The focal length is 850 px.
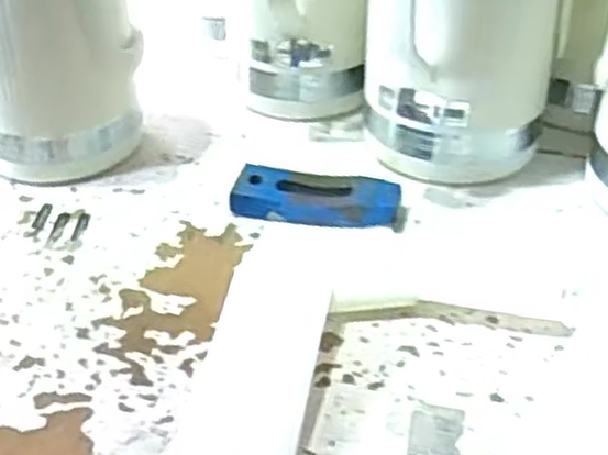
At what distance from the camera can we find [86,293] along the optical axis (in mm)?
624

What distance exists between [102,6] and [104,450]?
14.01 inches

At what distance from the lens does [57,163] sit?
2.433ft

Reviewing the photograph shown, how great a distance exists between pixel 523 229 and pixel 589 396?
6.71 inches

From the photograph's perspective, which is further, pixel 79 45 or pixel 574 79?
pixel 574 79

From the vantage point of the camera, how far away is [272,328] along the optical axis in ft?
1.851

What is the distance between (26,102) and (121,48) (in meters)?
0.093

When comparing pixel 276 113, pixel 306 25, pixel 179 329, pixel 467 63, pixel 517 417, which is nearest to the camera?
pixel 517 417

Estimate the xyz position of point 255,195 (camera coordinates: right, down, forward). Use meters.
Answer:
(-0.040, -0.026, 0.690)

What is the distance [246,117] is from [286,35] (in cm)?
10.8

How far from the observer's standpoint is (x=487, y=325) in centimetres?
60.4

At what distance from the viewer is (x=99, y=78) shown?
714mm

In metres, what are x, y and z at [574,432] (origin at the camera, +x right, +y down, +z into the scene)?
(0.160, 0.121, 0.527)

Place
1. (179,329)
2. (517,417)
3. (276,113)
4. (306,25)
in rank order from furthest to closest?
1. (276,113)
2. (306,25)
3. (179,329)
4. (517,417)

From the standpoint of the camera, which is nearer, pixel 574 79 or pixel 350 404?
pixel 350 404

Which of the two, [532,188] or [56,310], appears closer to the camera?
[56,310]

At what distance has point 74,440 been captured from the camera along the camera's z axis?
51.6 cm

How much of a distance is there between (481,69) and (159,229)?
0.289 m

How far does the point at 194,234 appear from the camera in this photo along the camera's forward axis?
2.251ft

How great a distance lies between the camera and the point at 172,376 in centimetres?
55.9

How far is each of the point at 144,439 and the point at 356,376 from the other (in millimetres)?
142

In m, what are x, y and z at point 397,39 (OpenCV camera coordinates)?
(0.077, -0.155, 0.696)

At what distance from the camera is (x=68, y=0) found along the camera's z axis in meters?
0.645
